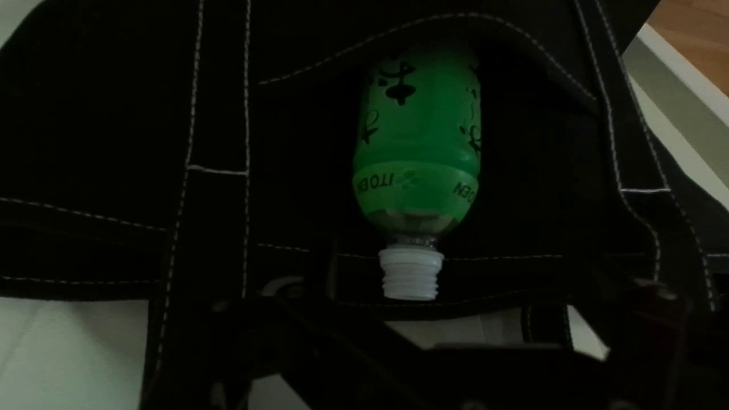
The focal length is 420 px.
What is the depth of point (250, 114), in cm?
19.5
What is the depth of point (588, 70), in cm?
23.7
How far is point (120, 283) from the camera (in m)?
0.200
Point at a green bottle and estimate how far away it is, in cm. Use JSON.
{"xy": [422, 130], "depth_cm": 18.0}
